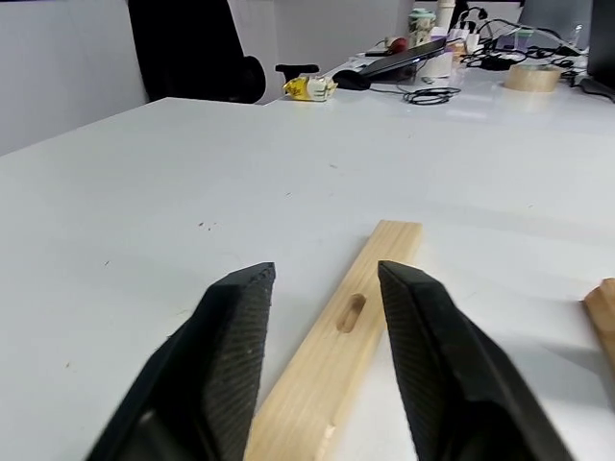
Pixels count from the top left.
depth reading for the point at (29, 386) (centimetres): 15.0
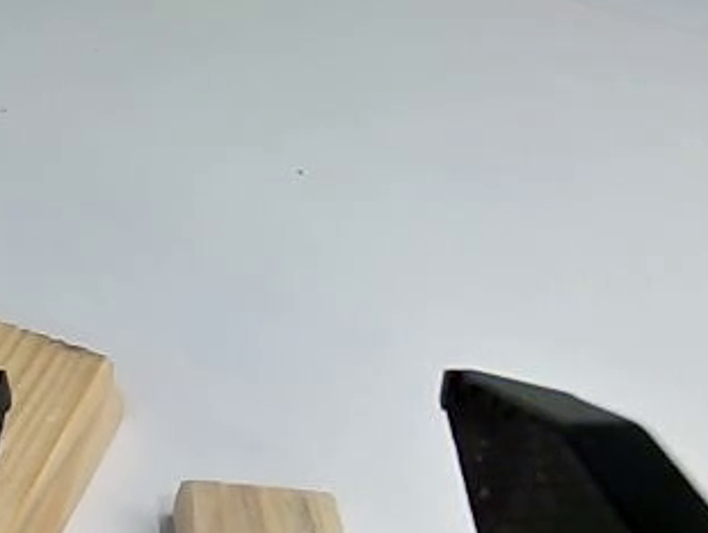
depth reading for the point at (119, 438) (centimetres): 16.9
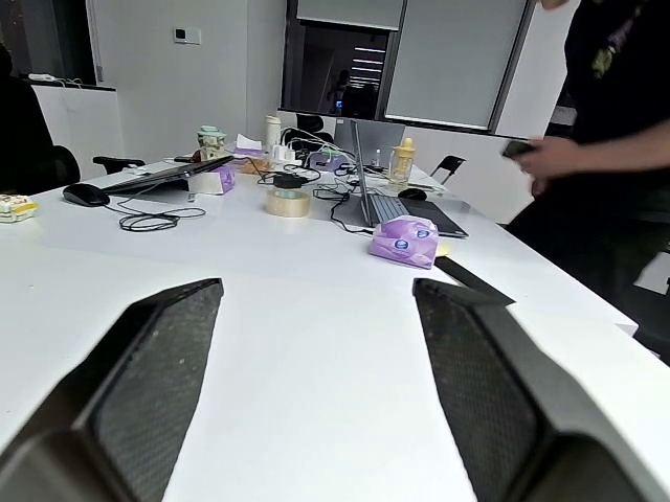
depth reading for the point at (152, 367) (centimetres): 6.4
